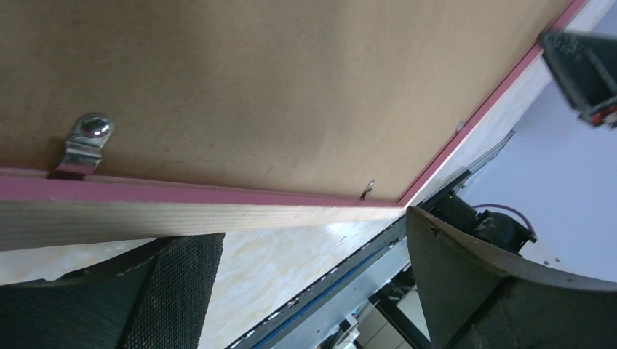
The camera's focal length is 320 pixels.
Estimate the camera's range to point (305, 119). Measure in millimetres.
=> 143 millimetres.
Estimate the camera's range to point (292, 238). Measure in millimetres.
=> 235 millimetres.
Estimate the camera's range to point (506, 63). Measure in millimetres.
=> 283 millimetres.
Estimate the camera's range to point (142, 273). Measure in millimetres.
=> 79 millimetres.
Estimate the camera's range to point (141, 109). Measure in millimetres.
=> 89 millimetres.
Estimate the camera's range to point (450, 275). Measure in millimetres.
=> 98 millimetres.
